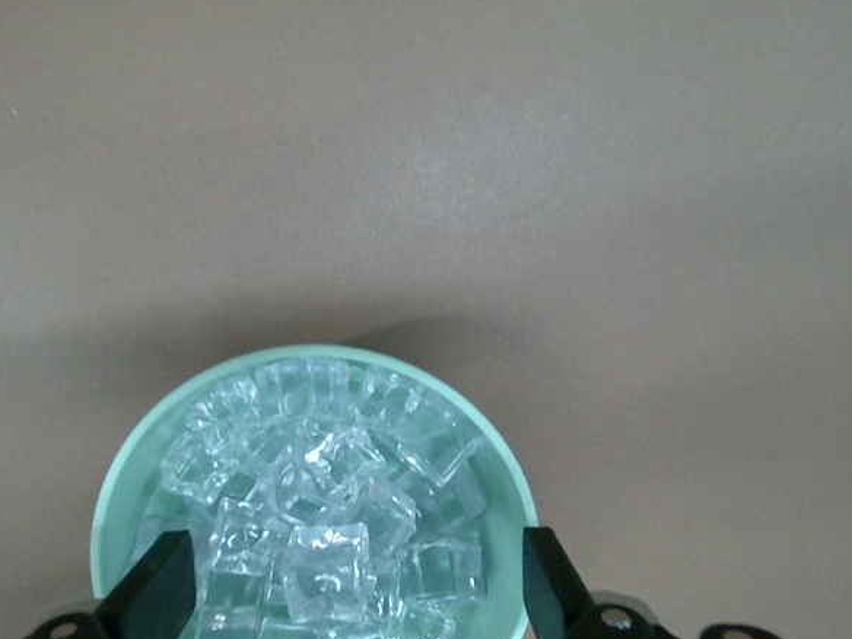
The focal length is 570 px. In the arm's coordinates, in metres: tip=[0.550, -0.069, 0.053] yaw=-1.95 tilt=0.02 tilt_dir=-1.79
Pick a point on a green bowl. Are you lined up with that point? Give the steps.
Green bowl: at (490, 628)
Going straight down, the gripper lands at: (361, 502)
Offset right in the image ≈ 0.042 m
Offset up in the image ≈ -0.038 m
Image right, in the arm's axes = (cos(yaw), sin(yaw)) = (cos(-1.95), sin(-1.95)) = (-0.370, -0.929)
Image up, in the arm's axes = (-sin(yaw), cos(yaw)) = (0.929, -0.370)
Move = offset right * image right + offset up * image up = 0.042 * (-0.370, -0.929) + (-0.038) * (0.929, -0.370) = (-0.051, -0.025) m
Goal = tip + move = (0.550, -0.069) + (-0.051, -0.025) = (0.499, -0.094) m
Distance to move = sqrt((-0.051)^2 + (-0.025)^2) = 0.057 m
Lined up (within 0.02 m)? 0.057 >= 0.02, so no
